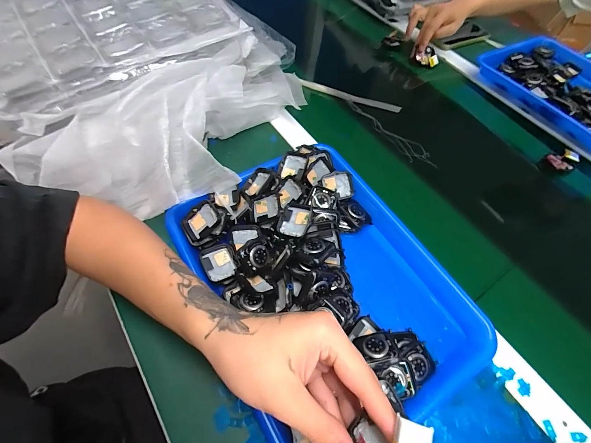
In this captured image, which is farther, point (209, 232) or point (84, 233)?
point (209, 232)

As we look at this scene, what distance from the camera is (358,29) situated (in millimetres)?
784

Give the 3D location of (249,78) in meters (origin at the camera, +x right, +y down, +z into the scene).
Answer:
(-0.066, -0.205, 0.414)

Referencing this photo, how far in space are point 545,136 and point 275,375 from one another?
0.653 m

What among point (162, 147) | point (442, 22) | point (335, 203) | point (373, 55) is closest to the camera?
point (162, 147)

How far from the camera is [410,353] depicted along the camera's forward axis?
29.2 centimetres

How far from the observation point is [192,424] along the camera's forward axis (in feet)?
0.892

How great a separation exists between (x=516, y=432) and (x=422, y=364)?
11.1 cm

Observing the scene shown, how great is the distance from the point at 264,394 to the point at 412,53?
0.672 m

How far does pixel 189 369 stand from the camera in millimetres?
286

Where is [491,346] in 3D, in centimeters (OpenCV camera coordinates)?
(20.0, 12.8, 29.6)

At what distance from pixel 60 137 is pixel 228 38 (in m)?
0.231

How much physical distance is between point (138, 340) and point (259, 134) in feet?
1.081

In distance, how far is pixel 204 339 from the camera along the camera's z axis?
201 millimetres

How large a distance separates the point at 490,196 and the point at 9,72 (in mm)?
1089

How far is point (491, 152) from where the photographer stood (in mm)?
1266

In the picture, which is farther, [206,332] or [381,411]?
[206,332]

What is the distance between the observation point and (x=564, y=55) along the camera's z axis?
0.612m

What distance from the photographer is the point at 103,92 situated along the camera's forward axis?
1.105 ft

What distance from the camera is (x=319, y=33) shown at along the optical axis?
907 millimetres

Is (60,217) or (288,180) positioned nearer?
(60,217)

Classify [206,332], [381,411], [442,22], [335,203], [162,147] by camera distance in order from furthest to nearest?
1. [442,22]
2. [335,203]
3. [162,147]
4. [206,332]
5. [381,411]

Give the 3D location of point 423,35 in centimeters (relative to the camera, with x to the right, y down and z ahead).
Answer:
(26.0, -37.9, 59.0)
